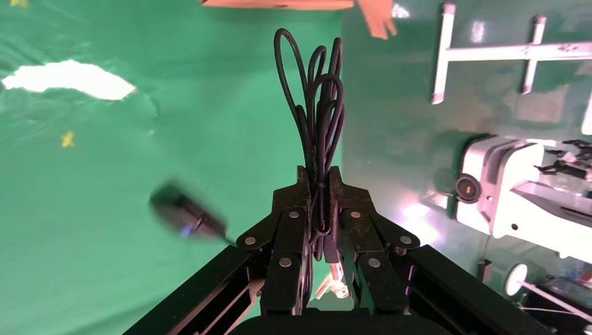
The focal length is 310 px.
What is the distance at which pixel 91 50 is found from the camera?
291mm

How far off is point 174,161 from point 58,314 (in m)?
0.213

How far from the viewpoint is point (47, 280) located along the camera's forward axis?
1.066 ft

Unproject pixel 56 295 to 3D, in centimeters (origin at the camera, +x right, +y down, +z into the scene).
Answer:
(-26.7, 13.8, 33.3)

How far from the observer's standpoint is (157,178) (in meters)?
0.352

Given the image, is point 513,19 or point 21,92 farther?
point 513,19

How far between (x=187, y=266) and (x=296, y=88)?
0.274m

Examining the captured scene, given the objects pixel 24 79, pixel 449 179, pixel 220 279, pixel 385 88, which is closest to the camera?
pixel 220 279

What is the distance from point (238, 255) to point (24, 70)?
12.29 inches

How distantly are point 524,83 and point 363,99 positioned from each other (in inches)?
18.77

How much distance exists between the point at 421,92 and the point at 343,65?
17.8 cm

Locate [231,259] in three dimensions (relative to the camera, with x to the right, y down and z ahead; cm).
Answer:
(-2.0, 2.7, 9.1)

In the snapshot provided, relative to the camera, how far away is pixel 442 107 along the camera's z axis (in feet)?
1.866

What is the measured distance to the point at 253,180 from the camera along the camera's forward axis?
1.359ft

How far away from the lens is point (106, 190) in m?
0.330

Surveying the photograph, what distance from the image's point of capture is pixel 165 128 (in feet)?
1.123

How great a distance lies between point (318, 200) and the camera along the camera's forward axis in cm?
14.9

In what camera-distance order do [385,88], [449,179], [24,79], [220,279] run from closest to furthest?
[220,279] < [24,79] < [385,88] < [449,179]

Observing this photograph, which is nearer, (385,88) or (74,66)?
(74,66)

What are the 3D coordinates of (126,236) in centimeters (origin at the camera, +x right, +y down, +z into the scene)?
(-20.0, 7.7, 35.3)

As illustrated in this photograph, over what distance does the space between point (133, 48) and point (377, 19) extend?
0.328 m

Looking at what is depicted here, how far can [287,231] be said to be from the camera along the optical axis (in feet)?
0.335

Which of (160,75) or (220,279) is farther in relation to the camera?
(160,75)
